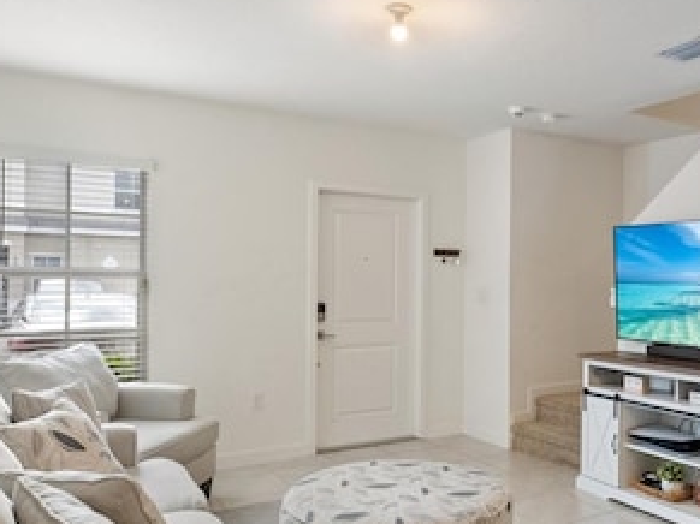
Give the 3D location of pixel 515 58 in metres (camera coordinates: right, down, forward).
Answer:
(0.90, -1.08, 3.52)

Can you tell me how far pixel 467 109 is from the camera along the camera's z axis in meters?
4.61

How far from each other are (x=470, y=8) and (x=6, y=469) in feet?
7.82

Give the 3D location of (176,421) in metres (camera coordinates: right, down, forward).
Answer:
(-0.91, 0.89, 3.92)

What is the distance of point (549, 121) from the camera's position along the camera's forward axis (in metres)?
4.79

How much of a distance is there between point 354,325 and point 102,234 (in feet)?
6.03

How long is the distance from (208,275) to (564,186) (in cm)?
282

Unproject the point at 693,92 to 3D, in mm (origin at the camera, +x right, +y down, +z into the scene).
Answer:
(2160, -1064, 3942)

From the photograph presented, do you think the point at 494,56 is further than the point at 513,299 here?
No

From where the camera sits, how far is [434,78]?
3942 mm

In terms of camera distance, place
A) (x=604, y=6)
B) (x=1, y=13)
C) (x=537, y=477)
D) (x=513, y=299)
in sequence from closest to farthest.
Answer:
1. (x=604, y=6)
2. (x=1, y=13)
3. (x=537, y=477)
4. (x=513, y=299)

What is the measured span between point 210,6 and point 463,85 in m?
1.59

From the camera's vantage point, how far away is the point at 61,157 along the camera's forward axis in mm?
4385

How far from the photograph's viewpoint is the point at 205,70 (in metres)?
4.06

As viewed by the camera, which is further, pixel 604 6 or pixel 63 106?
pixel 63 106

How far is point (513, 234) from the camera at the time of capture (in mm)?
5076

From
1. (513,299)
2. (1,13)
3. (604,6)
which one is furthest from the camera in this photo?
(513,299)

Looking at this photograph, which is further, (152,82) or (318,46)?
(152,82)

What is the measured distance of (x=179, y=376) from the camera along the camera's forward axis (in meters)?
4.60

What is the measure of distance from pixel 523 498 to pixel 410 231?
236 cm

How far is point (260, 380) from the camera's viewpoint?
4.85m

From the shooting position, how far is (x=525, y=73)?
12.3 ft

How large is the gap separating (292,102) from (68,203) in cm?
149
